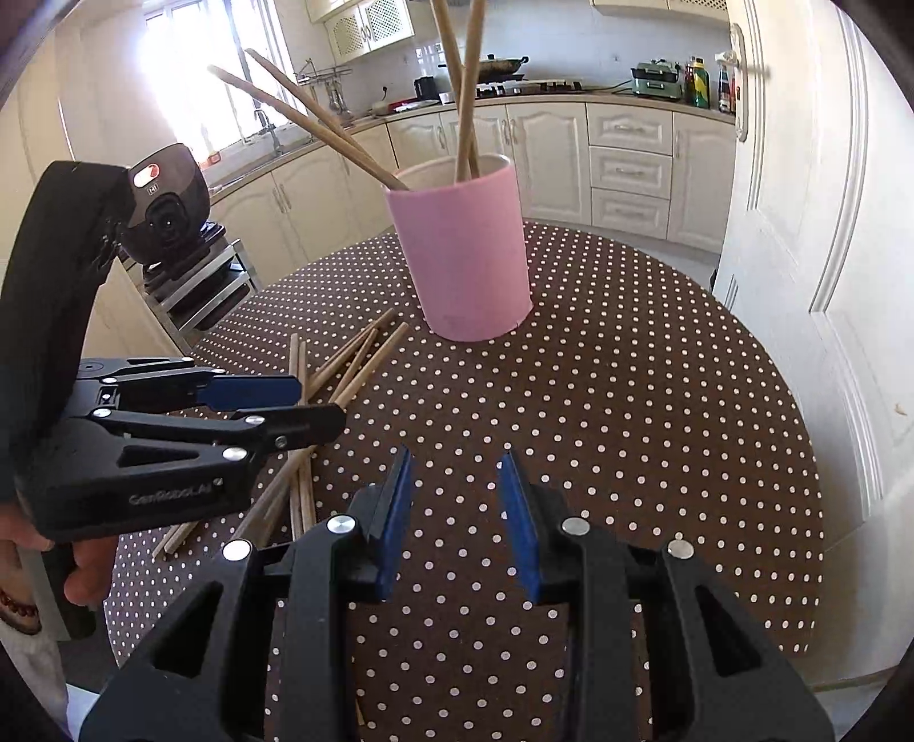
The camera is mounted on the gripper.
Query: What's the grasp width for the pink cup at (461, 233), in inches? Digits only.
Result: 2.9
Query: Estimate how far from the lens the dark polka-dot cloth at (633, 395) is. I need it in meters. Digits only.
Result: 0.181
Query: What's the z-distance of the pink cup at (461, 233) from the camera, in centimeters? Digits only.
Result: 18.0
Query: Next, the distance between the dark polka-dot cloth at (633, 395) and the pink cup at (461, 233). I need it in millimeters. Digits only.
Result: 130
